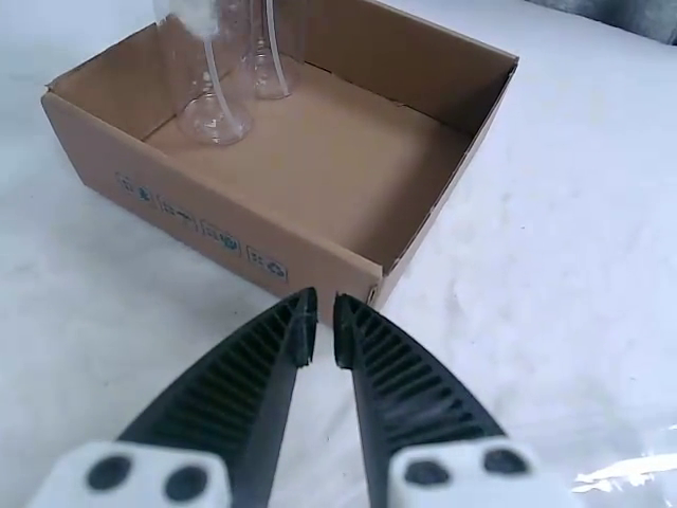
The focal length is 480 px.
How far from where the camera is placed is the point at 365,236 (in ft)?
0.78

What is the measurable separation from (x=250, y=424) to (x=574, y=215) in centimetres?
23.0

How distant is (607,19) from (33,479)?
470mm

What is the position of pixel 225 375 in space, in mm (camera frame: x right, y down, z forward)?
(-26, 26, 101)

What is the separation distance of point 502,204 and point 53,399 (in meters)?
0.23

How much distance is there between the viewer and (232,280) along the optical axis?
21.3cm

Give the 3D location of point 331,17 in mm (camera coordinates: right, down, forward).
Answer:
(-9, -134, 272)

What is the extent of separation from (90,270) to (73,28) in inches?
7.75

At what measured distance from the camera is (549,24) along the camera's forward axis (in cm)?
38.0

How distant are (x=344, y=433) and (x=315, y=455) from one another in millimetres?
13

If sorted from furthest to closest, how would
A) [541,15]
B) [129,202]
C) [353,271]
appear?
1. [541,15]
2. [129,202]
3. [353,271]

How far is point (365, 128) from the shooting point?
0.28 meters

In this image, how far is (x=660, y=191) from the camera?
28.0 centimetres

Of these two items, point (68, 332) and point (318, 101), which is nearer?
point (68, 332)

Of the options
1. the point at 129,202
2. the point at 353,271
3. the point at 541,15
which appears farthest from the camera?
the point at 541,15

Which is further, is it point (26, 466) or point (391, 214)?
point (391, 214)

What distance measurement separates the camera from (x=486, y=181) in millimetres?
269

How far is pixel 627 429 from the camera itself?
0.19 metres

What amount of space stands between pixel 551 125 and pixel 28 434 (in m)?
0.32

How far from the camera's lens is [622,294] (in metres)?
0.23

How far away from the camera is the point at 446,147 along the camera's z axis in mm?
279

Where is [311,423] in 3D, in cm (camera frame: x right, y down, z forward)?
(-1.4, 6.4, 18.1)
